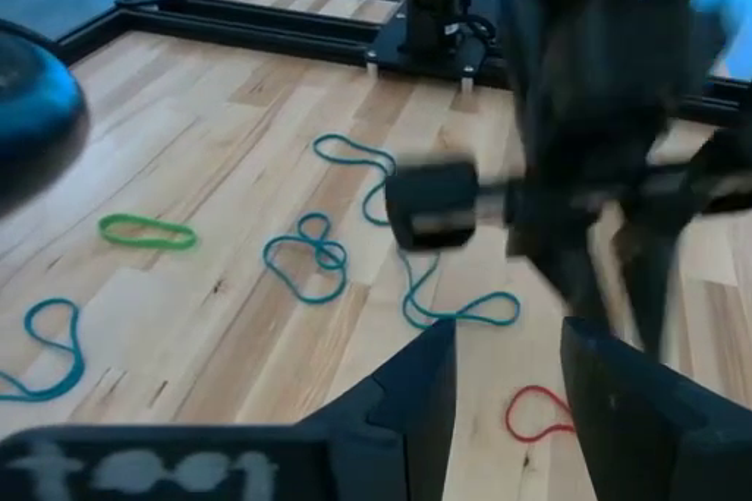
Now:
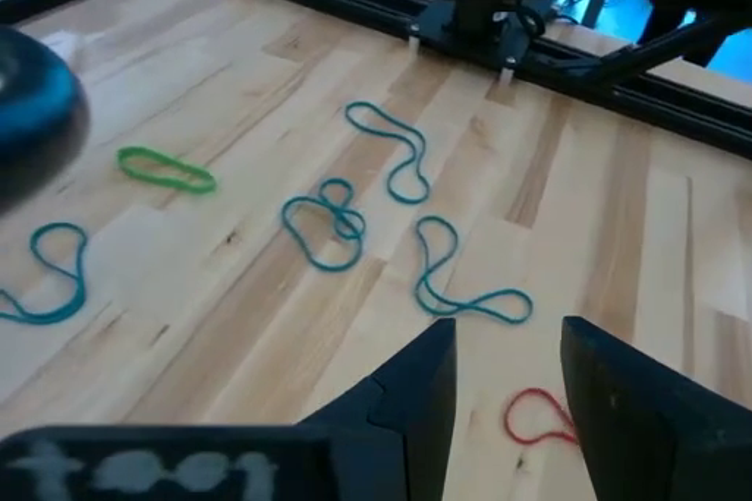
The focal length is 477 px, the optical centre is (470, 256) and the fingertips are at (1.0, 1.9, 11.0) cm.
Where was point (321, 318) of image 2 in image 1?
[314, 351]
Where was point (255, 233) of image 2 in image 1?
[241, 279]
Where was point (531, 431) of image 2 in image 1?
[534, 428]
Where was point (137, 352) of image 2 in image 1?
[139, 411]
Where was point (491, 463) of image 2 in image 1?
[496, 462]
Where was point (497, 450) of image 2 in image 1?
[500, 449]
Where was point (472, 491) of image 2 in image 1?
[481, 495]
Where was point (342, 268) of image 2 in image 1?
[328, 299]
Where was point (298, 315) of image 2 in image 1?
[291, 351]
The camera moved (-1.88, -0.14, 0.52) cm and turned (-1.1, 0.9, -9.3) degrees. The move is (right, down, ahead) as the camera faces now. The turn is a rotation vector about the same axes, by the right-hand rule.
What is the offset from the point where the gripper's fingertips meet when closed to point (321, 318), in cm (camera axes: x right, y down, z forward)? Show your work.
Same point in image 1: (314, 351)
Lens distortion: small
Corrected for the turn = (314, 351) rotated by (1.1, -0.9, 9.3) degrees = (294, 315)
Shift in x = 294 − 321 = -27 px
Pixels from centre = 294 − 470 = -176 px
Depth = (focal length × move right − pixels from centre × move ahead) ÷ shift = (477 × (-1.88) − (-176) × 0.52) ÷ (-27) = (-896.76 − (-91.52)) ÷ (-27) = -805.24 ÷ (-27) = 29.8 cm
Right of the camera = (x − centre x) × depth ÷ focal length = (321 − 470) × 29.8 ÷ 477 = -9.3 cm
Down from the camera = (y − centre y) × depth ÷ focal length = (318 − 256) × 29.8 ÷ 477 = 3.9 cm
From the fingertips = (right, down, depth) − fingertips = (-9.3, 3.9, 29.8) − (1.0, 1.9, 11.0) = (-10.3, 2.0, 18.8) cm
Between the fingers? no
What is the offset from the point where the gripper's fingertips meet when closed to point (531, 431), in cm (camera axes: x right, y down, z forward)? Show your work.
Same point in image 1: (534, 428)
Lens distortion: small
Corrected for the turn = (534, 428) rotated by (1.1, -0.9, 9.3) degrees = (498, 425)
Shift in x = 498 − 531 = -33 px
Pixels from centre = 498 − 470 = 28 px
Depth = (focal length × move right − pixels from centre × move ahead) ÷ shift = (477 × (-1.88) − 28 × 0.52) ÷ (-33) = (-896.76 − 14.56) ÷ (-33) = -911.32 ÷ (-33) = 27.6 cm
Right of the camera = (x − centre x) × depth ÷ focal length = (531 − 470) × 27.6 ÷ 477 = 3.5 cm
Down from the camera = (y − centre y) × depth ÷ focal length = (431 − 256) × 27.6 ÷ 477 = 10.1 cm
From the fingertips = (right, down, depth) − fingertips = (3.5, 10.1, 27.6) − (1.0, 1.9, 11.0) = (2.5, 8.2, 16.6) cm
Between the fingers? no
